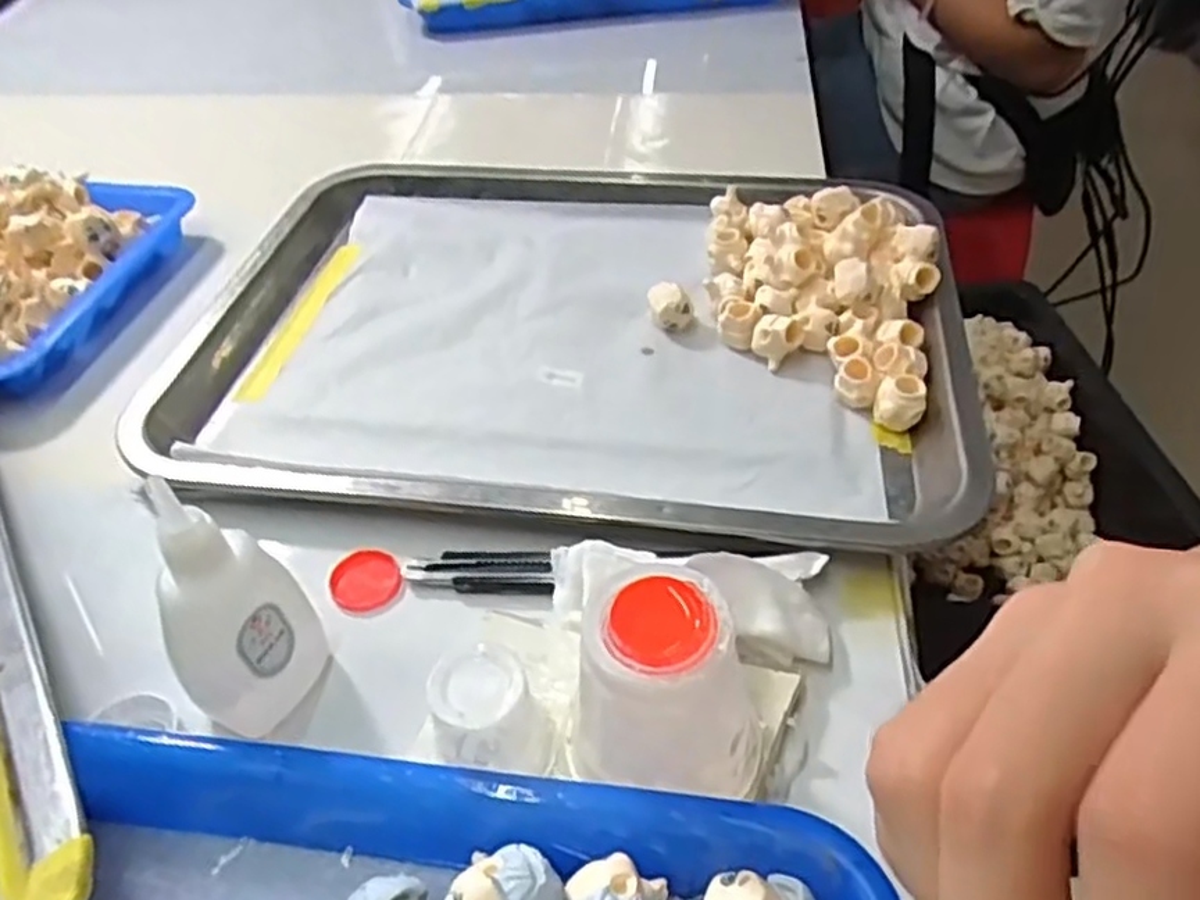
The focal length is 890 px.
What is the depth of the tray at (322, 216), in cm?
42.3
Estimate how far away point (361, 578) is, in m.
0.327
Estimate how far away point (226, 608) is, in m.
0.260
